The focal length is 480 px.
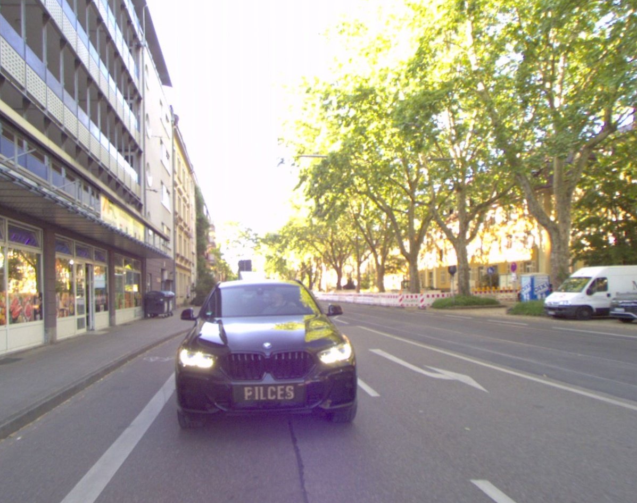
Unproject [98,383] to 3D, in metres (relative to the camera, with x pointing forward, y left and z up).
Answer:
(8.06, 3.97, -2.35)

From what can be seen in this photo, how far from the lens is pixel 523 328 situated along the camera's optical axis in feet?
60.0

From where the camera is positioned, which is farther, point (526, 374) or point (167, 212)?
point (167, 212)

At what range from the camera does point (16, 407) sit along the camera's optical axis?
598 cm

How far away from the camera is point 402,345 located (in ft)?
44.8

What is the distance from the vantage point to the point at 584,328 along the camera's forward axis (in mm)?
19083

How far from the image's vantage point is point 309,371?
4713 millimetres

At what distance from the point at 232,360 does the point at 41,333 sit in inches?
362

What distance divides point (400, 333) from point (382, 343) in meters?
2.92

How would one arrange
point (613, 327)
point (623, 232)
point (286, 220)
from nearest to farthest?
1. point (613, 327)
2. point (623, 232)
3. point (286, 220)

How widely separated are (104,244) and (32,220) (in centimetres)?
581

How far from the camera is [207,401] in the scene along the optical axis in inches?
176

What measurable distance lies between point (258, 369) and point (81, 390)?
4.45 m

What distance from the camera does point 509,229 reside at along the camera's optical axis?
52890mm

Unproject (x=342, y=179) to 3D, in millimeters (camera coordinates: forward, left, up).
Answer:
(38037, -1501, 5312)

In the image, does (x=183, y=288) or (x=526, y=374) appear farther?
(x=183, y=288)

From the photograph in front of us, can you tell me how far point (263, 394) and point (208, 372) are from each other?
22.9 inches

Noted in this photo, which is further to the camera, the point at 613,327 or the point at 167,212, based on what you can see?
the point at 167,212

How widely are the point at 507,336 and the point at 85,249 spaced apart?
14074mm

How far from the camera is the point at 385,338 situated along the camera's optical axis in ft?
51.0

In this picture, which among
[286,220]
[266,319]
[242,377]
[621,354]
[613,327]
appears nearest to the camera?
[242,377]

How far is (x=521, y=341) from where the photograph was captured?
14183 mm

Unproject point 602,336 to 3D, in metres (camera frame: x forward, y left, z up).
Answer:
(15.74, -8.45, -2.66)
